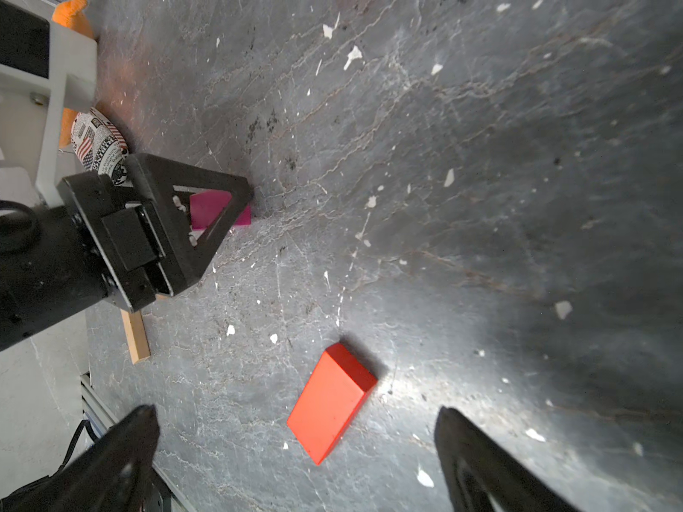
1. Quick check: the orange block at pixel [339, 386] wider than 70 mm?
no
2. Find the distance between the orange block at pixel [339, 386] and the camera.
approximately 15.3 cm
